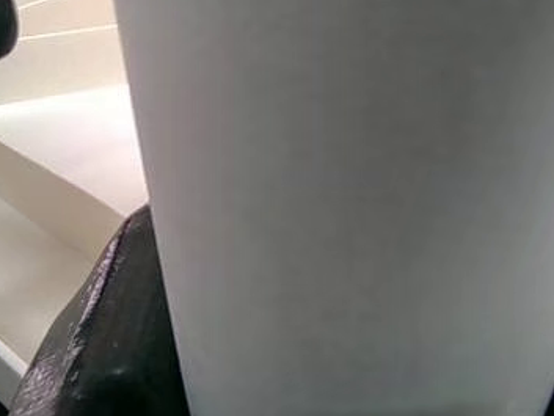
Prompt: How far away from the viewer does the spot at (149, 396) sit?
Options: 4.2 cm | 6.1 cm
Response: 6.1 cm

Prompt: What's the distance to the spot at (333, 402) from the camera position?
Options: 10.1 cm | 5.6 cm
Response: 5.6 cm

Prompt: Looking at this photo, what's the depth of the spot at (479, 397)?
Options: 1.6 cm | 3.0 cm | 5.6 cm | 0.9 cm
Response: 5.6 cm

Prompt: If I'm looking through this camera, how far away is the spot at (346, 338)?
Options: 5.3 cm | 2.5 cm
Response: 5.3 cm

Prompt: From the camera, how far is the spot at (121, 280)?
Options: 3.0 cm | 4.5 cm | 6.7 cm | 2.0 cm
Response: 6.7 cm

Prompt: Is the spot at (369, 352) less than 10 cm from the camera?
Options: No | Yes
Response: Yes

